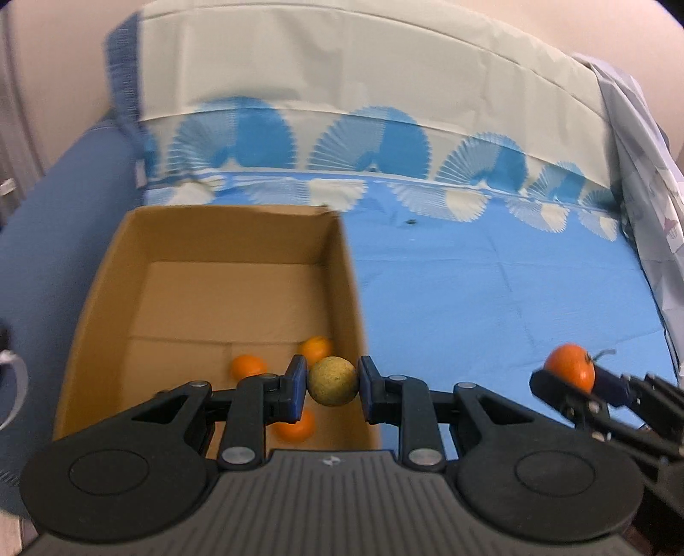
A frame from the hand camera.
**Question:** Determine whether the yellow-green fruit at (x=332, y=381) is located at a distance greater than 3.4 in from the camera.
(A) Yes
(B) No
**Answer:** A

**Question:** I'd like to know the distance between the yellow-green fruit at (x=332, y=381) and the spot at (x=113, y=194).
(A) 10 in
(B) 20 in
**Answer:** B

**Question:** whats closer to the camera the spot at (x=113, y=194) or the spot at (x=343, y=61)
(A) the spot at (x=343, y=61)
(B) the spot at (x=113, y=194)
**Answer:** B

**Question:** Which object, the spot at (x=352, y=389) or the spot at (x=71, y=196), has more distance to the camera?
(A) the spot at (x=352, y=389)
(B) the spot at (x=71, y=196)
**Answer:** B

